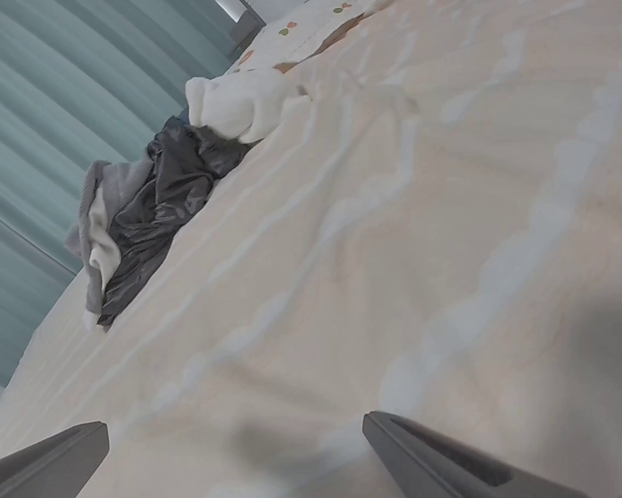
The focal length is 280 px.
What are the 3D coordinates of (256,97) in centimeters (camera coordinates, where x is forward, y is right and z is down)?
(32.4, -5.8, -18.6)

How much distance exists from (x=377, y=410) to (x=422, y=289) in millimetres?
47

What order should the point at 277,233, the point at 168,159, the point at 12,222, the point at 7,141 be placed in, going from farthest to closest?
the point at 12,222 → the point at 7,141 → the point at 168,159 → the point at 277,233

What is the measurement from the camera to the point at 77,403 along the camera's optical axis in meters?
0.20

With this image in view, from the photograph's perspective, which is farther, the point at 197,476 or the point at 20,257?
the point at 20,257

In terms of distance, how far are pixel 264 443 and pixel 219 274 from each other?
0.430 ft

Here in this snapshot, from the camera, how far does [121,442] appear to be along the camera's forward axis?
5.15 inches

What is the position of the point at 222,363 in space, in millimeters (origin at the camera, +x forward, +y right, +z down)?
(136, -45, 61)

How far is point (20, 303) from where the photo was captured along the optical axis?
1.24m

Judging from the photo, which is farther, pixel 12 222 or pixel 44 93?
pixel 12 222

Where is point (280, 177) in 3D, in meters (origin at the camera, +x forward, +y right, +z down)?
(0.247, -0.025, -0.062)

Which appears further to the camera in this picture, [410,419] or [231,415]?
[231,415]

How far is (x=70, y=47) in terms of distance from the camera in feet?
2.99

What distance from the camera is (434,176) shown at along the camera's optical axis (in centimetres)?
14.2

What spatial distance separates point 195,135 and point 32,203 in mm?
1593

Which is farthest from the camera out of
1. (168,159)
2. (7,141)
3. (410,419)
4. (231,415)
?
(7,141)

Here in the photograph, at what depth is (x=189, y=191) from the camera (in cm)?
34.3

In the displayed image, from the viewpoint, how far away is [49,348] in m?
0.47

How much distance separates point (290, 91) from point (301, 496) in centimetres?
39.2

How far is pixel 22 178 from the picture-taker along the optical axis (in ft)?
3.35

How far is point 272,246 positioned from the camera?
0.18 metres

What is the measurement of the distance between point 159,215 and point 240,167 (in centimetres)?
12.5

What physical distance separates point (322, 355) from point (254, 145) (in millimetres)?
338
